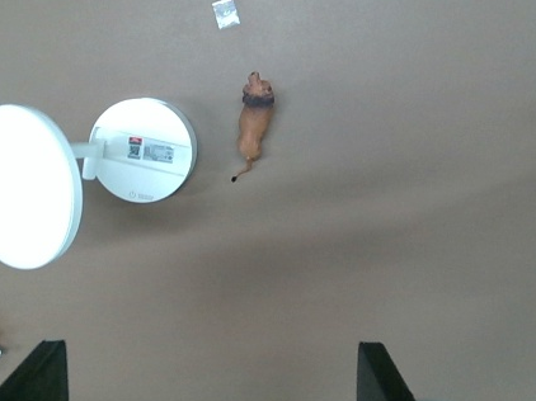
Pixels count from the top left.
How should I move — left/right, up/down — so the gripper aims at the lion statue at 254,123? Give it in cm. Answer in JSON. Count right and down as positive.
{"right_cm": 1.9, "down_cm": -7.6}
What distance along the pointing axis separates the jaws from the lion statue at 254,123? Give it in cm. Answer in JSON.
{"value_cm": 36.0}
Tell me the along-axis distance from the gripper's tips to the white stand at 140,151. Give it in cm. Answer in JSON.
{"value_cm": 39.6}
Before approaching the white stand at 140,151, how far must I move horizontally and vertically to be lined up? Give it in cm. Answer in JSON. Use signs: + is right and down.
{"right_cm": -10.8, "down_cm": -4.5}
